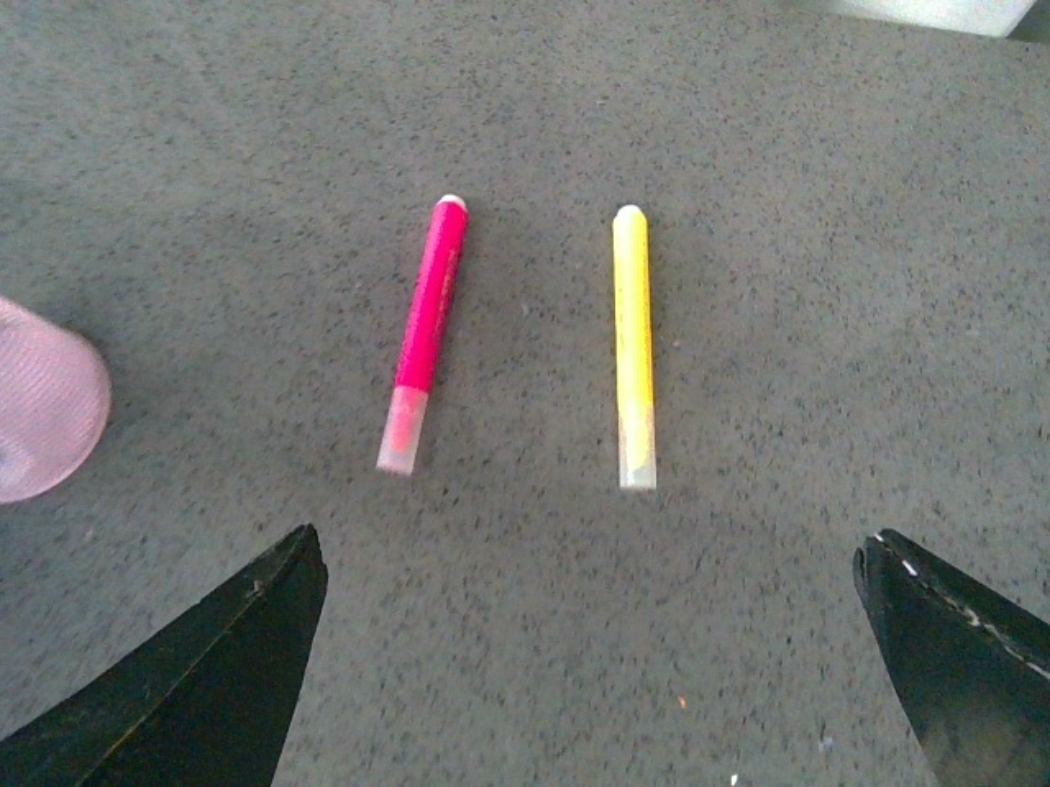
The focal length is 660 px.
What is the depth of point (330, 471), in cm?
28.4
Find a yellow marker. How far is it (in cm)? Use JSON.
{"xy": [629, 225], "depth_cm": 30.6}
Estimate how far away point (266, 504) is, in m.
0.281
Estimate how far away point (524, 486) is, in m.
0.280
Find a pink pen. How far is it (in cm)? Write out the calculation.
Pixel: (435, 286)
Edges: (393, 472), (455, 195)
Apparent size = sqrt((455 - 393)**2 + (472 - 195)**2) = 284 px
Physical size ~ 13.5 cm
Distance = focal length * physical size / apparent size = 660 * 13.5 / 284 = 31.4 cm
